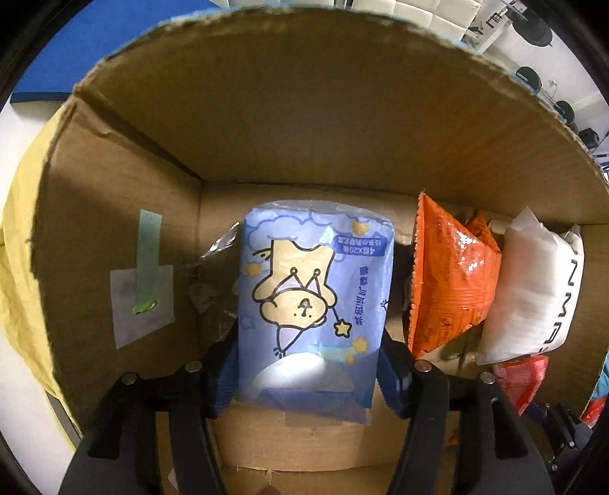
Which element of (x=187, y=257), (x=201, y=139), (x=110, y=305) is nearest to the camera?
(x=110, y=305)

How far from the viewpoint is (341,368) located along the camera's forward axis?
8.9 cm

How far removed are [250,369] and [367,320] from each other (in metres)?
0.05

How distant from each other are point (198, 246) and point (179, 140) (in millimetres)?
64

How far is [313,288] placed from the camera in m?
0.09

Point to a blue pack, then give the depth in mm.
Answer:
(312,297), 89 mm

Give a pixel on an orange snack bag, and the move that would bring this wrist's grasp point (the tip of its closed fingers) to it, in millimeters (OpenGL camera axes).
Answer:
[453, 278], offset (67, 25, 41)

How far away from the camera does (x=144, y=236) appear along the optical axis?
0.270 ft

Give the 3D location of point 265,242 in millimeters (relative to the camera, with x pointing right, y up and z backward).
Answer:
(-14, 5, -88)

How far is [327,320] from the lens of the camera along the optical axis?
9.0 centimetres

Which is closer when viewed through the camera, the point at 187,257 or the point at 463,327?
the point at 463,327

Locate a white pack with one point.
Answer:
(533, 286)

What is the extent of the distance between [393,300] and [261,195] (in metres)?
0.10

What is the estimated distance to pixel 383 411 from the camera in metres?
0.14

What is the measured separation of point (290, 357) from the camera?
8.9 centimetres

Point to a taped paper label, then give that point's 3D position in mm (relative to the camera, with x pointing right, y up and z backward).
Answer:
(143, 301), at (-69, -19, -83)

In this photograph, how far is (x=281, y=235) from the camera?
0.09m

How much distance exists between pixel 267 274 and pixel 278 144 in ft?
0.18

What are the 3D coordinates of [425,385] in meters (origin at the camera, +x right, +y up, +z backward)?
(0.041, -0.044, -0.064)

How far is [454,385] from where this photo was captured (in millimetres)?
65

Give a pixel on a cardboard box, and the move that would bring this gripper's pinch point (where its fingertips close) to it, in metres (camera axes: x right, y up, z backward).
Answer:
(297, 114), offset (-0.002, 0.084, 0.060)

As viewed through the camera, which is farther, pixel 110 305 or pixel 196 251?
pixel 196 251
